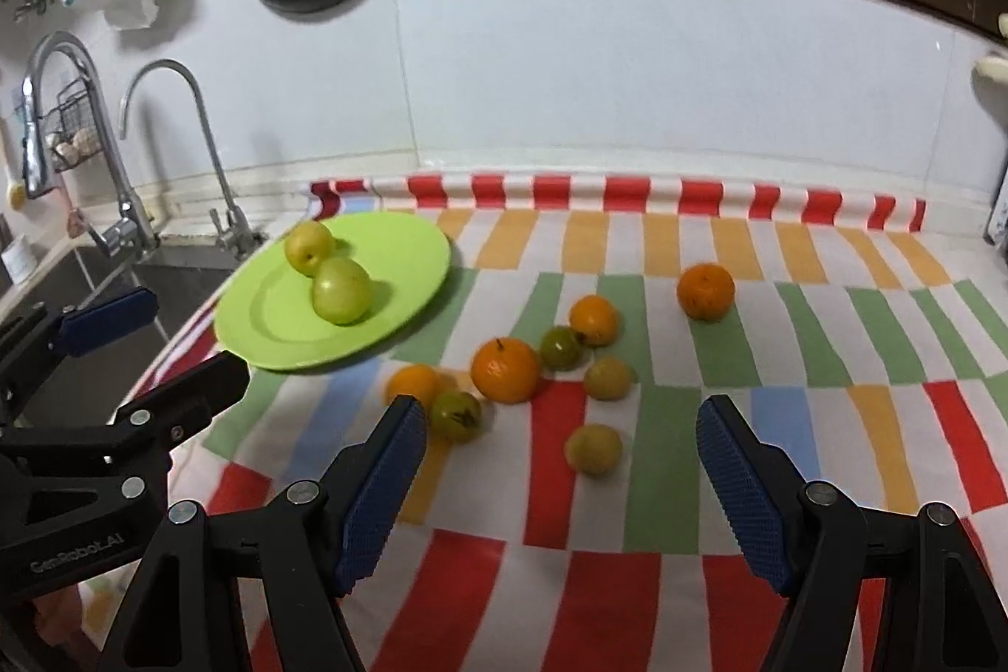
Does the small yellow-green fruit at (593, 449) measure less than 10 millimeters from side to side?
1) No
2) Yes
1)
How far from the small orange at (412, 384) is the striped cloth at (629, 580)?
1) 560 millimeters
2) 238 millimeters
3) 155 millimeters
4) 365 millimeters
3)
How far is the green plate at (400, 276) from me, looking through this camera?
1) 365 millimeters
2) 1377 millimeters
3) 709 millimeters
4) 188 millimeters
1)
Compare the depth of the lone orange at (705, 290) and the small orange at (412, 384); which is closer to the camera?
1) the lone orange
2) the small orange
2)
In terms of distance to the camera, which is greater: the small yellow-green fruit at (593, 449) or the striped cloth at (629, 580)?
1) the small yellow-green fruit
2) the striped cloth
1)
